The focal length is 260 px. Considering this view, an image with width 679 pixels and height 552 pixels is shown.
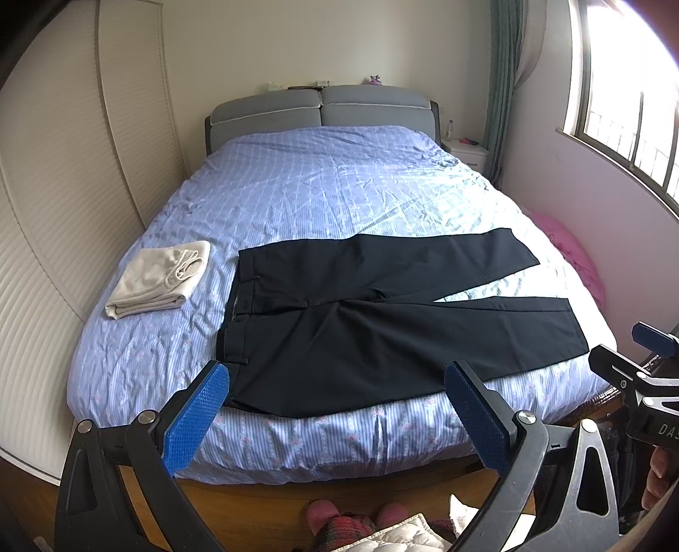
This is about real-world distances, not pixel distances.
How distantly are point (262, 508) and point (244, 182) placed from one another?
1.360 meters

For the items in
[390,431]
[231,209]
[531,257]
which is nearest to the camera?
[390,431]

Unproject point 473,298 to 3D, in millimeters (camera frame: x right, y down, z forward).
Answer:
(334, 23, 576)

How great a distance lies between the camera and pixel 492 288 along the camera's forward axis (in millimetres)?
597

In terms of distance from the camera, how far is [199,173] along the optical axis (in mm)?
1325

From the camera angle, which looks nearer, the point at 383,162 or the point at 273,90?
the point at 383,162

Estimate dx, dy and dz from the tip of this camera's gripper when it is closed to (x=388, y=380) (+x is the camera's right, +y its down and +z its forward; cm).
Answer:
(9.7, 13.3, 32.3)

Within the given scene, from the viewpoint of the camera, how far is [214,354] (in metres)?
0.498

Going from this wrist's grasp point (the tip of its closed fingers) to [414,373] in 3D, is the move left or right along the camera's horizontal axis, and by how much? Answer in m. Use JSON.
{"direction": "right", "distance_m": 0.147}

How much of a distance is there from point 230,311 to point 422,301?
442 millimetres

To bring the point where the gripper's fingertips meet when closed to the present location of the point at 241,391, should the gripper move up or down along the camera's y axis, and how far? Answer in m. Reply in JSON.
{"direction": "down", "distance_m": 0.151}

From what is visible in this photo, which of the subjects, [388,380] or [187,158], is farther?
[187,158]

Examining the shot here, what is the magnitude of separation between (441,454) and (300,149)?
5.103 feet

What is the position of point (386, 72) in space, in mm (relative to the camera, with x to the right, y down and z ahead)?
(422, -1823, 1616)

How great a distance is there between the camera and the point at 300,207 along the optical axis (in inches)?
34.75

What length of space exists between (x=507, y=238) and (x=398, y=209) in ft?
1.311

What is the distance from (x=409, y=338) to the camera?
49.7 cm

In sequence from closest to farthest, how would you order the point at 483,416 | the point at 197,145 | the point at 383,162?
1. the point at 483,416
2. the point at 383,162
3. the point at 197,145

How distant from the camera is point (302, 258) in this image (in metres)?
0.669

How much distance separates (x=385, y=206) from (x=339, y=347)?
1.907 ft

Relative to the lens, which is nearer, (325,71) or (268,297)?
(268,297)

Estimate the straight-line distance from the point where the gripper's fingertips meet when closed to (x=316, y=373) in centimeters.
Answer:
35.6

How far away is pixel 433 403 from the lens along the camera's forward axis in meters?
0.432

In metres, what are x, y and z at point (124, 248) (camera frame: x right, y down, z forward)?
(-1.377, -0.262, 1.280)

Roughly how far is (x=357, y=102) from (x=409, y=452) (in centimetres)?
207.0

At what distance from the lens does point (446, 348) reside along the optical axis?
19.02 inches

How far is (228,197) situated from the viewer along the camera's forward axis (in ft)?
3.288
